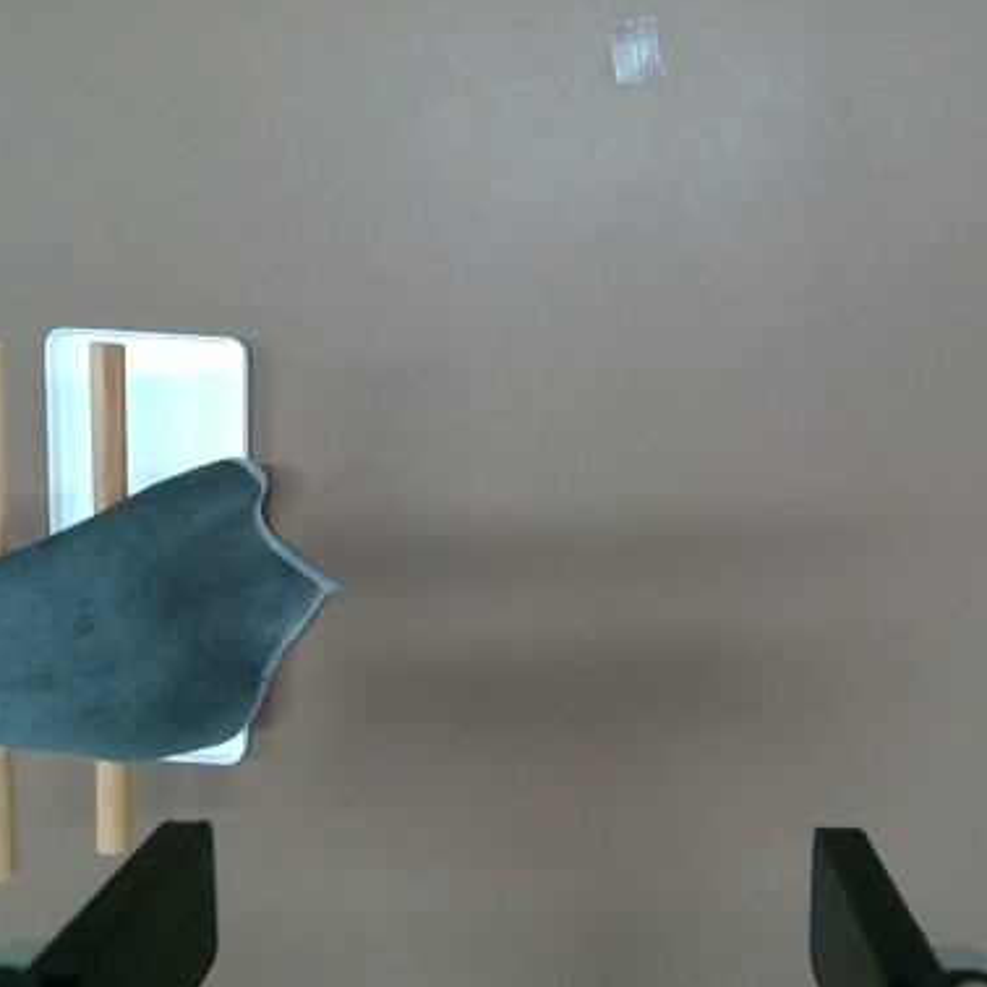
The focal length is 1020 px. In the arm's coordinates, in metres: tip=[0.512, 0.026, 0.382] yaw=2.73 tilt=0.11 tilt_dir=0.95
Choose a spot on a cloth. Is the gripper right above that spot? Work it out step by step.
Cloth: pixel (124, 635)
Going straight down, the gripper lands at: (578, 443)
Offset right in the picture ≈ -0.200 m
Offset up in the picture ≈ -0.063 m
Picture right, in the arm's axes = (cos(yaw), sin(yaw)) = (cos(2.73), sin(2.73)) = (-0.916, 0.400)
Picture up, in the arm's axes = (-sin(yaw), cos(yaw)) = (-0.400, -0.916)
Move = offset right × picture right + offset up × picture up = -0.200 × (-0.916, 0.400) + (-0.063) × (-0.400, -0.916) = (0.208, -0.022) m
Target = tip + move = (0.512, 0.026) + (0.208, -0.022) = (0.720, 0.004) m
Length of the move = √(0.208² + (-0.022)²) = 0.209 m
Lined up (within 0.02 m)? 0.209 ≥ 0.02, so no
